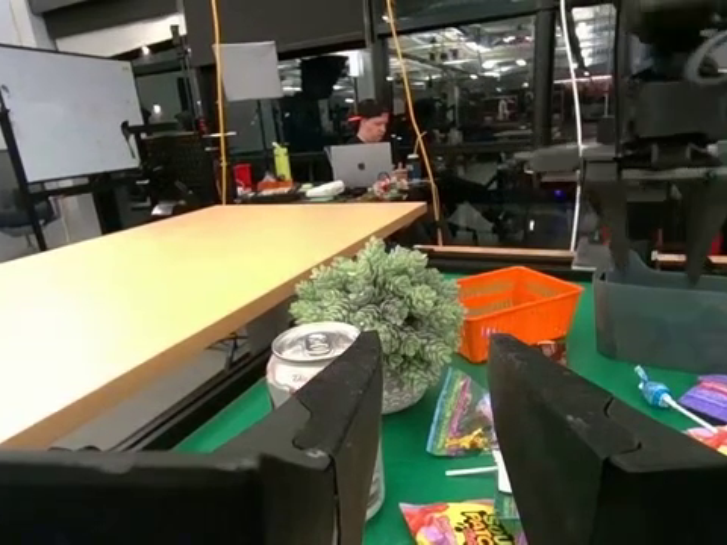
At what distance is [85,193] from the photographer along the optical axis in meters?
3.359

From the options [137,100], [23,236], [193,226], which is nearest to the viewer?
[193,226]

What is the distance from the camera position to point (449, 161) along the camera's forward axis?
3378mm

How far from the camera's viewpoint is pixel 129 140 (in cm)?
248.5

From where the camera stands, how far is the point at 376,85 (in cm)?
306.2

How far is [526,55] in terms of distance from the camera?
3.205 meters

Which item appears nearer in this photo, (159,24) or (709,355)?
(709,355)

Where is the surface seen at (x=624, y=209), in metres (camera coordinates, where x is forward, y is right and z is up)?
(0.347, 0.188, 0.045)

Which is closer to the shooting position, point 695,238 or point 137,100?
point 695,238

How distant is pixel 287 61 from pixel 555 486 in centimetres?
354.2

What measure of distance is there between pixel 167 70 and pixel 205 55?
636 millimetres

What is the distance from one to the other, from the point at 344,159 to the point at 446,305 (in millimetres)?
2174

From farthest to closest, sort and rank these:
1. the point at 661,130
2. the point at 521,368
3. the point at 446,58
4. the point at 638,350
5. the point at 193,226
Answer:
1. the point at 446,58
2. the point at 193,226
3. the point at 638,350
4. the point at 661,130
5. the point at 521,368

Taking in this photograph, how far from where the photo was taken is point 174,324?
63.0 centimetres

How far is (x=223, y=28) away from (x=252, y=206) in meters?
2.215

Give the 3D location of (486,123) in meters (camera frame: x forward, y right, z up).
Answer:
(3.347, 0.849, 1.023)

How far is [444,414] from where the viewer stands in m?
0.387

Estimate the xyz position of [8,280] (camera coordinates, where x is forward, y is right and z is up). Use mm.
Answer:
(930, -666, -16)

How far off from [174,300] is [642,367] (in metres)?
0.608

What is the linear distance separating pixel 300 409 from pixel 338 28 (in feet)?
10.957

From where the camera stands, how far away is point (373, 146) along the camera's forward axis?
2435mm

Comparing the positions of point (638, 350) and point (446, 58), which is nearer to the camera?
point (638, 350)

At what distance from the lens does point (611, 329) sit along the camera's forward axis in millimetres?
477
